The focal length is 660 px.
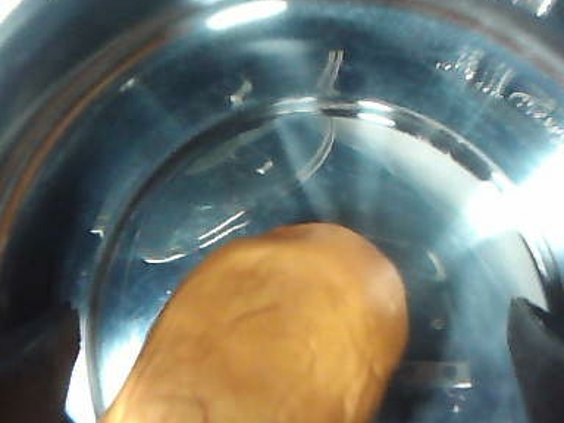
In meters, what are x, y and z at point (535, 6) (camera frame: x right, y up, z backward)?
(0.054, 0.043, -0.138)

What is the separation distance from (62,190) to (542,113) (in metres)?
0.130

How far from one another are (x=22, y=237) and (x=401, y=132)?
4.35 inches

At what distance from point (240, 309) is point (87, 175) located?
3.42 inches

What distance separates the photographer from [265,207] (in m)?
0.201

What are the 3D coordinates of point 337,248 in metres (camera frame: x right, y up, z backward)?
(0.011, -0.008, -0.134)

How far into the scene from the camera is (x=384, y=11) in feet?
0.541

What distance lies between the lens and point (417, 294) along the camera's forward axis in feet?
0.622

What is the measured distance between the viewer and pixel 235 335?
12.3cm

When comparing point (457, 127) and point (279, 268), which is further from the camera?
point (457, 127)

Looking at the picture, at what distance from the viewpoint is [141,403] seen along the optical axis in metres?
0.124

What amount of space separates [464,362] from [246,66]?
0.102 m

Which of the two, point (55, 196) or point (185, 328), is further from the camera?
point (55, 196)

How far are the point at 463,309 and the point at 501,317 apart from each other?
0.40 inches

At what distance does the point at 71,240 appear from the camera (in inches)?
7.74

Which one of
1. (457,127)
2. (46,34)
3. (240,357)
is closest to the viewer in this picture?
(240,357)

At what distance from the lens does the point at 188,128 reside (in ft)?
0.648

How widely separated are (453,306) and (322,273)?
7.2 centimetres

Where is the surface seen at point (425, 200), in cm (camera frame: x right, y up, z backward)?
(4.1, 0.3, -19.0)

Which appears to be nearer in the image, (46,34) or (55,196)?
(46,34)

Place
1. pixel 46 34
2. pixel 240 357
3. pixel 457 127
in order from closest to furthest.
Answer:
pixel 240 357 → pixel 46 34 → pixel 457 127

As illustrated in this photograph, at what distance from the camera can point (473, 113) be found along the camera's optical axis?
17.5 centimetres

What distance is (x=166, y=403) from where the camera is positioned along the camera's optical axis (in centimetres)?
12.3
